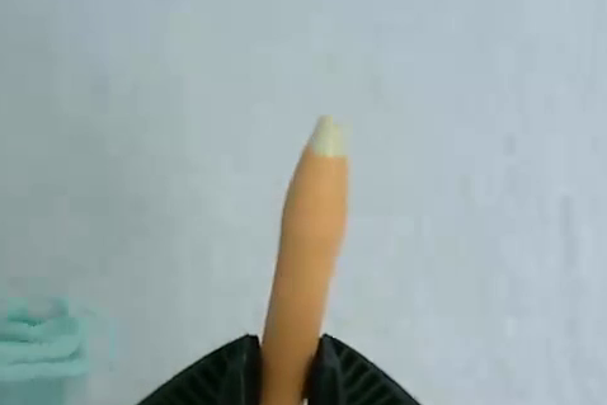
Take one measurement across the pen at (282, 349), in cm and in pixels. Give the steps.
True size ≈ 1.2 cm
Endpoints: (262, 346), (314, 354)
Size in pixels = √((314 − 262)² + (354 − 346)²) = 53 px
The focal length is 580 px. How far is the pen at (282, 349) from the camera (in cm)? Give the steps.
Depth = focal length × true size ÷ size in pixels = 580 × 1.2 ÷ 53 = 13.1 cm
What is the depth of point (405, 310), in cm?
24.3
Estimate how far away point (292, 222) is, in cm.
11.9
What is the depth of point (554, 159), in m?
0.226
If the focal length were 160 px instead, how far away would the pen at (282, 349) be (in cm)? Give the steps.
Depth = focal length × true size ÷ size in pixels = 160 × 1.2 ÷ 53 = 3.6 cm
